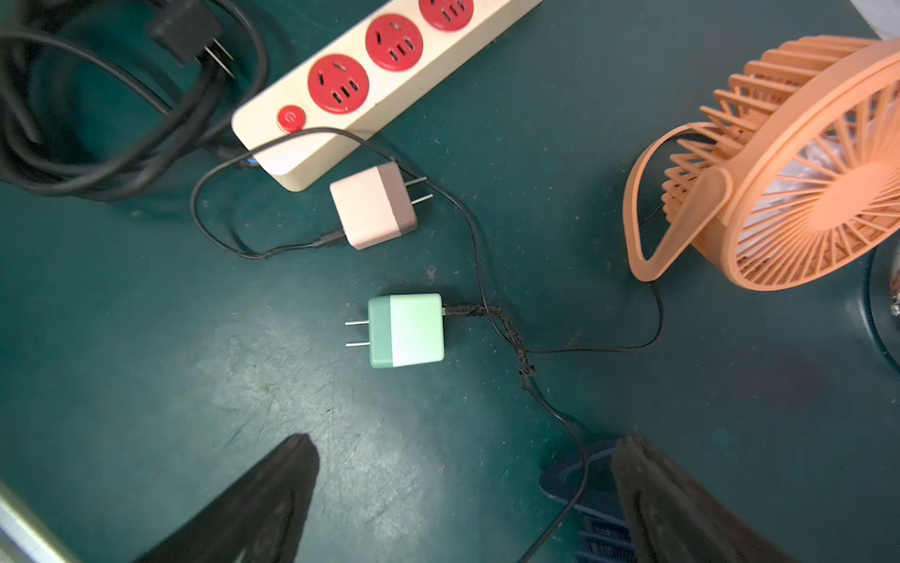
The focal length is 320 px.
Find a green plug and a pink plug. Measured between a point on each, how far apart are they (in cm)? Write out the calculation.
Green plug: at (406, 330), depth ≈ 19.6 cm
Pink plug: at (372, 207), depth ≈ 19.7 cm
Gap in the image plane ≈ 7.4 cm
Depth gap = 19.7 - 19.6 = 0.1 cm
Straight-line distance = √(gap in the image plane² + depth gap²) = √(7.4² + 0.1²) = 7.4 cm
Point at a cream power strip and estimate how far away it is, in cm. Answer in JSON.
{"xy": [389, 58], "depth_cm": 20.9}
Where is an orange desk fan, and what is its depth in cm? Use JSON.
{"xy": [803, 160], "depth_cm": 15.0}
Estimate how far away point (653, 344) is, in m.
0.250
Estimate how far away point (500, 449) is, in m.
0.226
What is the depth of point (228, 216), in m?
0.214
